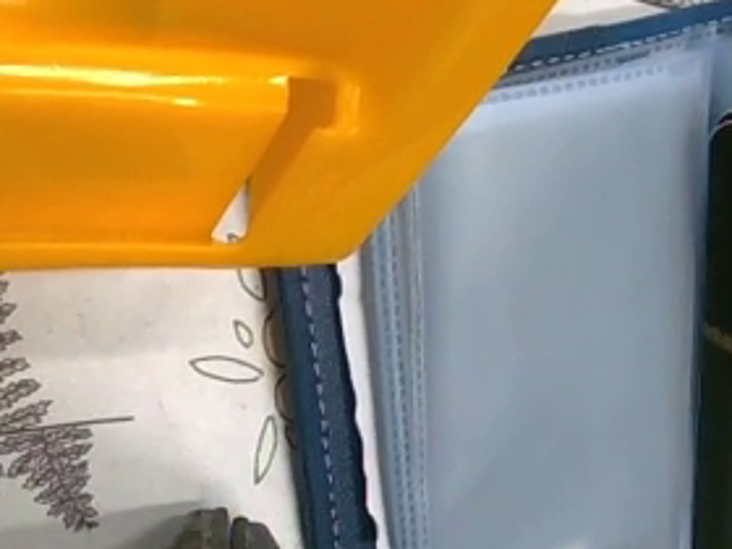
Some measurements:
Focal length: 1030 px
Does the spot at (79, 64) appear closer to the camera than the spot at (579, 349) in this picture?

yes

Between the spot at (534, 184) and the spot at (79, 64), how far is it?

86 mm

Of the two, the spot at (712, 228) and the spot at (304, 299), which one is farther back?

the spot at (712, 228)

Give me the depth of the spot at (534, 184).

153 mm

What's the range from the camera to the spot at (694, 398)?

180 mm

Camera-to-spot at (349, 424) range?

149 mm

